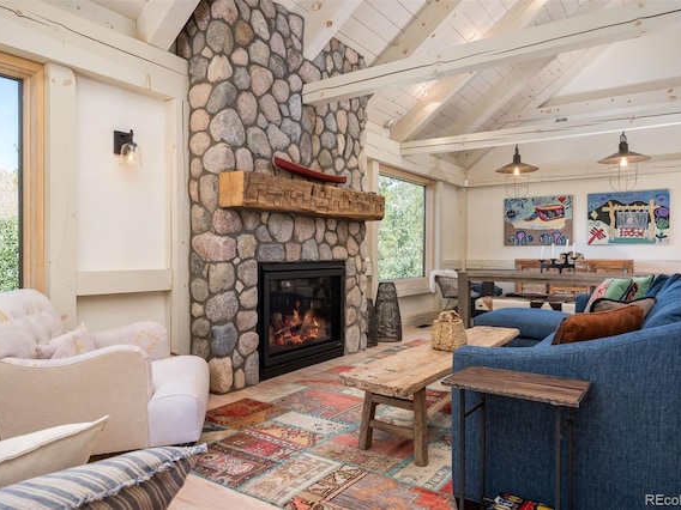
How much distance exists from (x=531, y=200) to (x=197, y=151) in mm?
6129

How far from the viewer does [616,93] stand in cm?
715

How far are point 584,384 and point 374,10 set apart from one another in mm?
3966

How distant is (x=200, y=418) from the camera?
251cm

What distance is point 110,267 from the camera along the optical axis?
3.27 meters

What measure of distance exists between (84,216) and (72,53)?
1.01m

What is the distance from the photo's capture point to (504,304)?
6396mm

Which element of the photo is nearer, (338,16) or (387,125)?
(338,16)

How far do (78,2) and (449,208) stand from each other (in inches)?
249

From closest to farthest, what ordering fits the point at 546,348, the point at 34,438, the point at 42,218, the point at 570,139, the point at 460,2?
1. the point at 34,438
2. the point at 546,348
3. the point at 42,218
4. the point at 460,2
5. the point at 570,139

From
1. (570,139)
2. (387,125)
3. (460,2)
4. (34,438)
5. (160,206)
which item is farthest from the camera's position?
(570,139)

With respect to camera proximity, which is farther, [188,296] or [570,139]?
[570,139]

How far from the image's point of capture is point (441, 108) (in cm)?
605

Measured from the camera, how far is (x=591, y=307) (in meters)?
3.38

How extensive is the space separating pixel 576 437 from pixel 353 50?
14.1 ft

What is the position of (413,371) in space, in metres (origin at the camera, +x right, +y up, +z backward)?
(0.39, -0.62, -2.56)

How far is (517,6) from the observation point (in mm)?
5173

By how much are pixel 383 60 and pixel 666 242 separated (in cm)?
502

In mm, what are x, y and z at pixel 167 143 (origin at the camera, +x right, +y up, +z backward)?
(-1313, 849, -3647)

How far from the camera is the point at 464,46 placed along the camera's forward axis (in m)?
3.52

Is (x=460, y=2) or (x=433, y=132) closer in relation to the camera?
(x=460, y=2)

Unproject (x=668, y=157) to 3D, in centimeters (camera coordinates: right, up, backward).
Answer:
(477, 142, -702)

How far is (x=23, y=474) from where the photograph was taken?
749mm
